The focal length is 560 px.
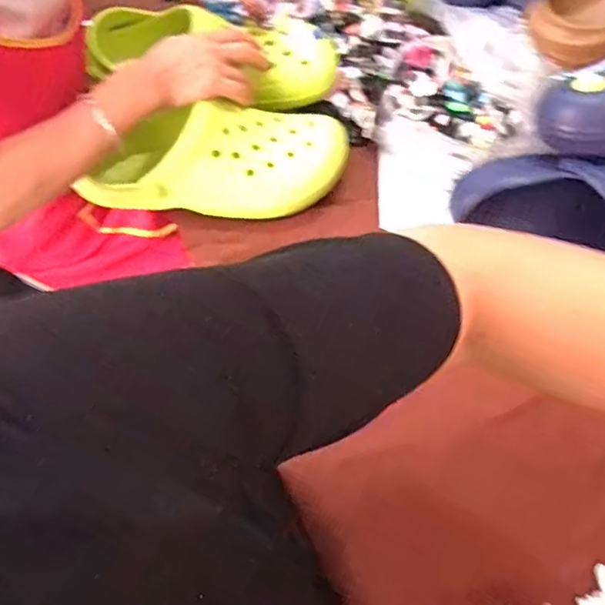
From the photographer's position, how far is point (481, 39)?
61.4cm

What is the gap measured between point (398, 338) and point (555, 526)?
0.31 metres

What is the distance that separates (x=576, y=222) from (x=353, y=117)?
275 millimetres

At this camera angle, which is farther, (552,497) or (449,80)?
(449,80)

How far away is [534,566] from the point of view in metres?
0.47

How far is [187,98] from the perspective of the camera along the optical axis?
1.805 ft

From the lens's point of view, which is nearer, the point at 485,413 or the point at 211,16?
the point at 485,413

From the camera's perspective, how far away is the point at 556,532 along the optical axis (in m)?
0.48

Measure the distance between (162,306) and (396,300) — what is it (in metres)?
0.13

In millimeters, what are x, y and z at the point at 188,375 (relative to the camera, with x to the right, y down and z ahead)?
(-46, 29, 225)

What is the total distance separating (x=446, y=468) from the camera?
506mm

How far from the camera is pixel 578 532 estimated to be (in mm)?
476

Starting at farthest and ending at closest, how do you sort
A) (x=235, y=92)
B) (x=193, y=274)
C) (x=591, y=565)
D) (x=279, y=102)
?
1. (x=279, y=102)
2. (x=235, y=92)
3. (x=591, y=565)
4. (x=193, y=274)

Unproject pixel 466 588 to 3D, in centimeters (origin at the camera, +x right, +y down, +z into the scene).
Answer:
(13.6, 23.6, 46.0)

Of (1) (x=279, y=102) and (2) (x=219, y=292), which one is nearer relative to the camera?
(2) (x=219, y=292)

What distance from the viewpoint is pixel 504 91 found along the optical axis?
0.59 metres

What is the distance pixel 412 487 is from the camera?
0.50 metres

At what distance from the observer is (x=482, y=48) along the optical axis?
614 mm

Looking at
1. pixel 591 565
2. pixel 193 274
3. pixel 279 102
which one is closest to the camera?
pixel 193 274

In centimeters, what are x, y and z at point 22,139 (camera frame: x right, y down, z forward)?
(-23.9, -13.9, 47.5)

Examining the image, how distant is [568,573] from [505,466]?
0.313 ft

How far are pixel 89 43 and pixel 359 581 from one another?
24.59 inches

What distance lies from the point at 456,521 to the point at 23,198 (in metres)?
0.47
